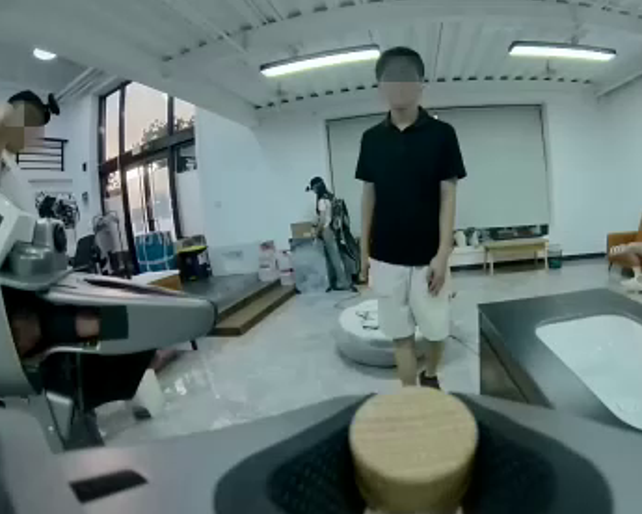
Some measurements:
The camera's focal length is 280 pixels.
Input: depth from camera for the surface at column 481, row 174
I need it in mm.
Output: 3395
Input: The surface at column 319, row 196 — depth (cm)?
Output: 353.7
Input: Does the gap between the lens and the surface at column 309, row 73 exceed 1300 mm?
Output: yes
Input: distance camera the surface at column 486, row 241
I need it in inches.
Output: 134.3
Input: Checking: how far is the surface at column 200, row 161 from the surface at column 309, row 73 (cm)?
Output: 257.2
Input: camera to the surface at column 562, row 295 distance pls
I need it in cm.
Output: 62.4
